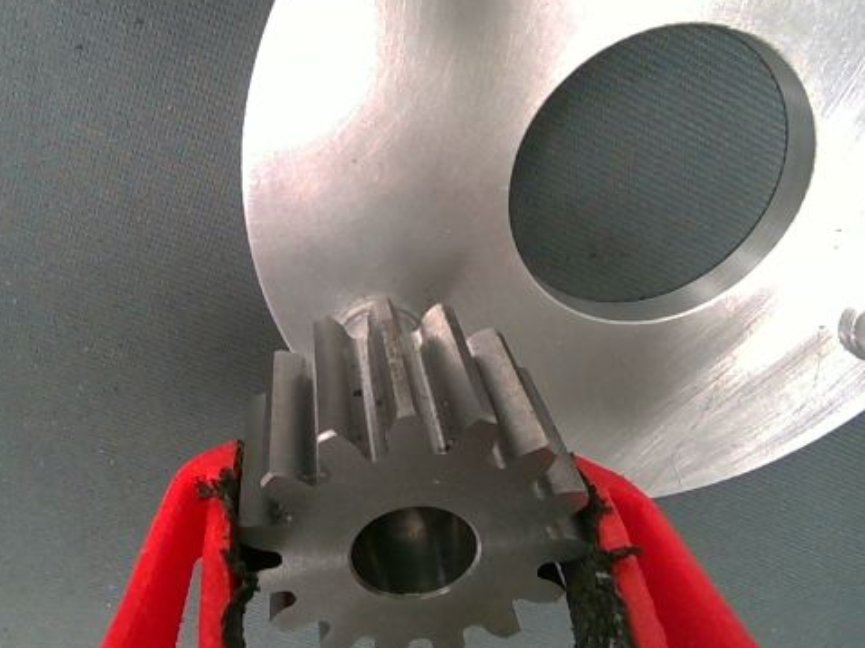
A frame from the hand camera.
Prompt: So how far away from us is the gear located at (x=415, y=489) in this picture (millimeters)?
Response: ~77 mm

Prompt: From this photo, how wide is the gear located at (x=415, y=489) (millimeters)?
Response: ~36 mm

